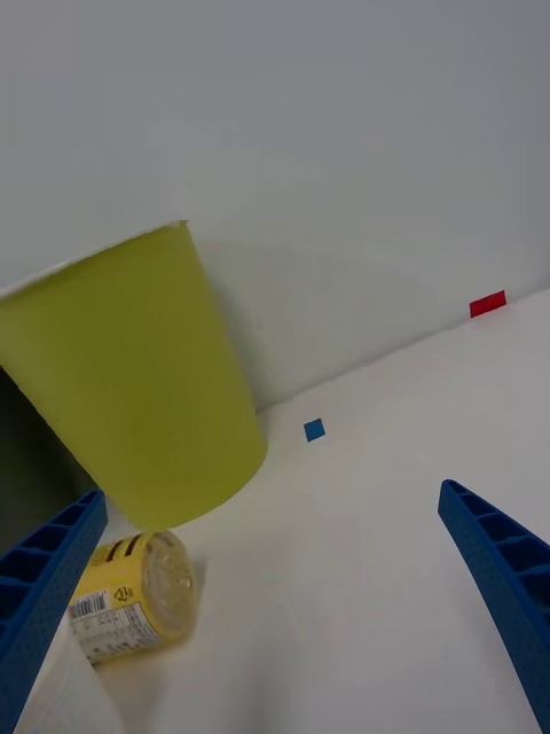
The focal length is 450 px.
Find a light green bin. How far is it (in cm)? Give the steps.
Location: (139, 379)
Opposite edges: (50, 426), (232, 350)
Size in pixels = sqrt((232 - 50)**2 + (426 - 350)**2) = 197 px
Real size ~ 16.4 cm
Distance from the camera = focal length * real size / size in pixels = 450 * 16.4 / 197 = 37.5 cm
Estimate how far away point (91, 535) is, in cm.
13.1
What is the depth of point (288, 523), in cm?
33.0
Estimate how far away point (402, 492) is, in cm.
31.0
